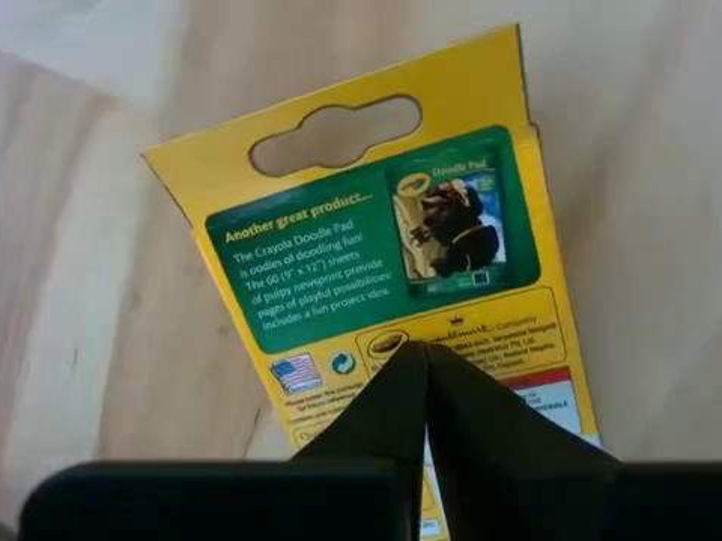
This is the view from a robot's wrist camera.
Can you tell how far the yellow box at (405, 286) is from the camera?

~10.6 centimeters

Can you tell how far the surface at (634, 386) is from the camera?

~13.5 centimeters

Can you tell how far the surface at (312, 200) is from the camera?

~10.3 centimeters

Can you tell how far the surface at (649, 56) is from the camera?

~10.5 centimeters

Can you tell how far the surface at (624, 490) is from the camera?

~3.4 centimeters

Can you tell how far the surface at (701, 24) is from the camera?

~10.2 centimeters

